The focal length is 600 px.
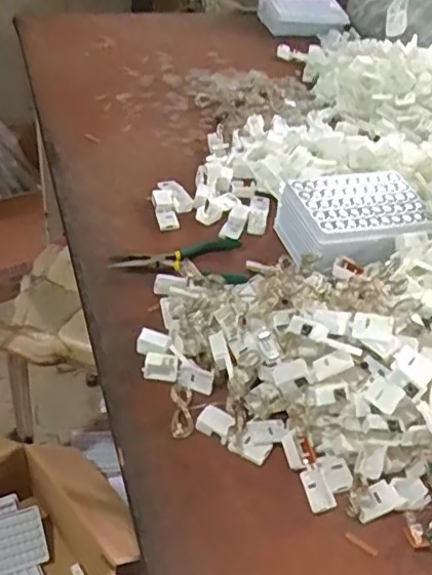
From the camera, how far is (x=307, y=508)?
0.395 metres

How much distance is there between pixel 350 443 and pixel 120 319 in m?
0.210

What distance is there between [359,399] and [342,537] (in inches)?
3.64

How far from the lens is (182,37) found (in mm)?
1166

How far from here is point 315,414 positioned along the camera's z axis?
428 millimetres

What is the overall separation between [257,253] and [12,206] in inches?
40.04

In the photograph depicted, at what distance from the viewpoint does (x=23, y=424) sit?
1011mm

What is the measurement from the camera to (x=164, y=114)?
31.87 inches

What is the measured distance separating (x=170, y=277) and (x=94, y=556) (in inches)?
28.99

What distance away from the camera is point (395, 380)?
40.7 cm

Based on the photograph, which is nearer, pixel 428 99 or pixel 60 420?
pixel 428 99

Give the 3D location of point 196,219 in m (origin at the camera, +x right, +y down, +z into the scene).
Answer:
(-0.020, -0.070, 0.627)

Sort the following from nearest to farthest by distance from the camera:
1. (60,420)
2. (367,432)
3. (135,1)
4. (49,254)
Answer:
(367,432) < (49,254) < (60,420) < (135,1)

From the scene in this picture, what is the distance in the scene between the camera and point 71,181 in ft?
2.053

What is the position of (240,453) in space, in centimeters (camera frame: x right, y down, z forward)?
(1.7, 11.7, 41.9)

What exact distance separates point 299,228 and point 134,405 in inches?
9.48

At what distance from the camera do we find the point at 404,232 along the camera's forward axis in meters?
0.555

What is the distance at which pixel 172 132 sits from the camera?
2.639ft

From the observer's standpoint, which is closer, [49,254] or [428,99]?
[428,99]

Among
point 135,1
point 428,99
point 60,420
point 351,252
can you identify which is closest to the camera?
point 351,252

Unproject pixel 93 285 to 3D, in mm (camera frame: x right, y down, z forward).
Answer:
(-110, -2, 537)

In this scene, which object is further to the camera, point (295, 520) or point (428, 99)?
point (428, 99)

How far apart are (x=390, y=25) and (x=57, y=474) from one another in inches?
38.14
